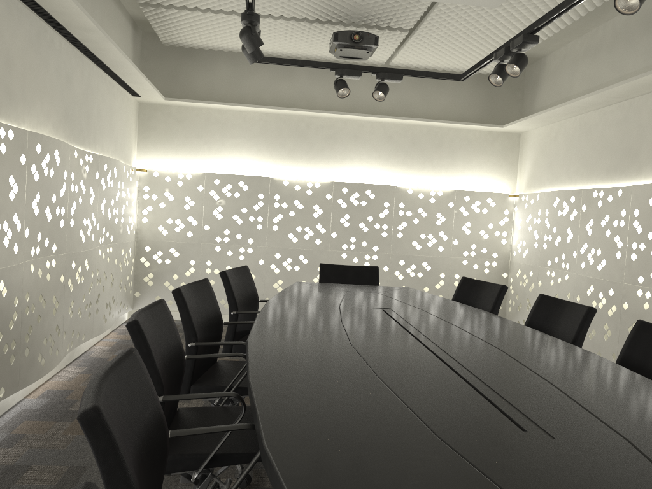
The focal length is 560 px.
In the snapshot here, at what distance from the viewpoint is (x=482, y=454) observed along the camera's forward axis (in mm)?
1049

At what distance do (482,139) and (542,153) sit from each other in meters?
0.65

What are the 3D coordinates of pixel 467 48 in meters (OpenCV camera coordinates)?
(1.13, -1.57, 4.52)

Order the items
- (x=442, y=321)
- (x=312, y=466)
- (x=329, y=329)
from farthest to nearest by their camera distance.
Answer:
(x=442, y=321) → (x=329, y=329) → (x=312, y=466)

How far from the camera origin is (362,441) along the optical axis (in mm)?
1078

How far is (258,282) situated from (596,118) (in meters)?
3.16

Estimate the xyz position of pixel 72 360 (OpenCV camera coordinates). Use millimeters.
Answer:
(-1708, 778, 3800)

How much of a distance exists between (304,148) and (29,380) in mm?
3254

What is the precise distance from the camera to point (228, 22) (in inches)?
168

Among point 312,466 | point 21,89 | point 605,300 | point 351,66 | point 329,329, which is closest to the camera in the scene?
point 312,466

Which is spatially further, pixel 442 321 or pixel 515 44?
pixel 515 44

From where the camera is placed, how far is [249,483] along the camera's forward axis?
222 cm

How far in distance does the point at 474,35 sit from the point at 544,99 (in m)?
1.33

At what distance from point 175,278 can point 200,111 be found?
160 centimetres

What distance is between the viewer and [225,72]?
209 inches

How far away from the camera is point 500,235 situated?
552 cm

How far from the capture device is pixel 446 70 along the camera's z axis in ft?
18.1

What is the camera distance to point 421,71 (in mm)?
3828

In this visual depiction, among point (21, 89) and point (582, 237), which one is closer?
point (21, 89)

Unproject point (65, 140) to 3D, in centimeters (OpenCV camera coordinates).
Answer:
(-159, -63, 344)

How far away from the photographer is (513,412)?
131 centimetres

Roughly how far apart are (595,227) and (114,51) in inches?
139

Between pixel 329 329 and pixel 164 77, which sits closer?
pixel 329 329
